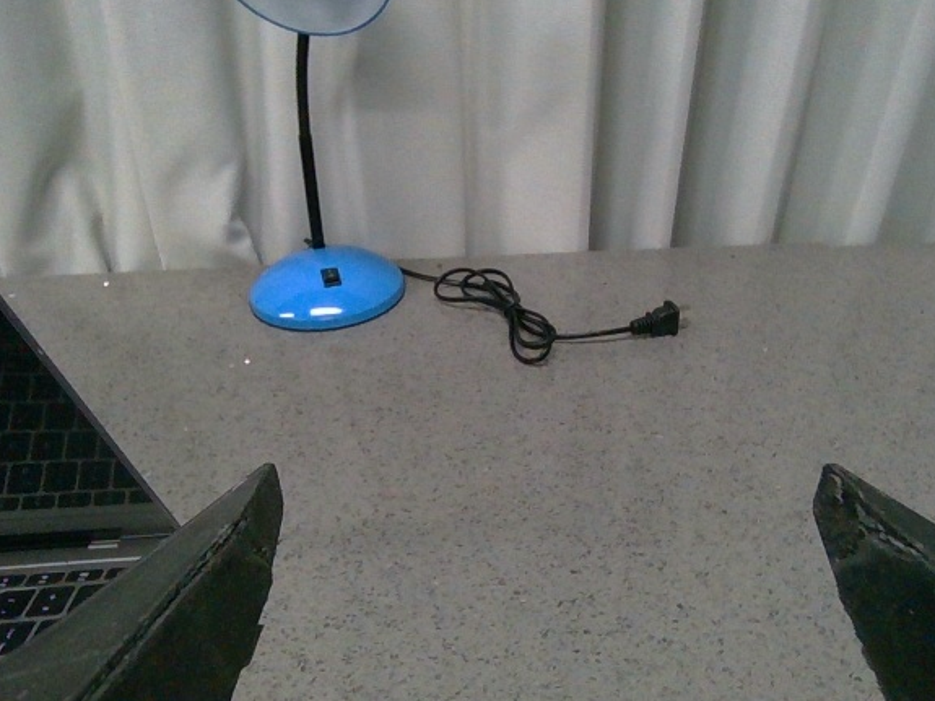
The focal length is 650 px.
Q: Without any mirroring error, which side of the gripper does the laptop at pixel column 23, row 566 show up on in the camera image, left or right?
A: Left.
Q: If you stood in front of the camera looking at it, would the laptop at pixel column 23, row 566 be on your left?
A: No.
